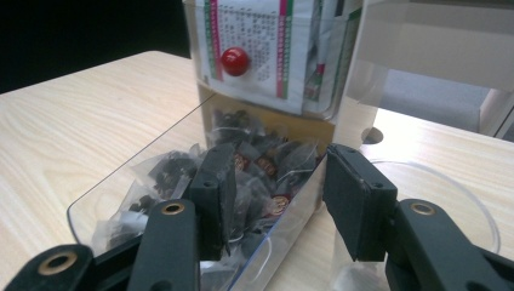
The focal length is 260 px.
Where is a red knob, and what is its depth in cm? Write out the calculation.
Location: (234, 57)
Endpoints: (221, 61), (249, 61)
Span in pixels = 249 - 221 = 28 px
Real span ≈ 1.7 cm
Depth = focal length × real span / span in pixels = 260 × 1.7 / 28 = 15.8 cm
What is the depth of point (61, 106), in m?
0.407
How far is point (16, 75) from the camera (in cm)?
74.0
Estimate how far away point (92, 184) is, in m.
0.270
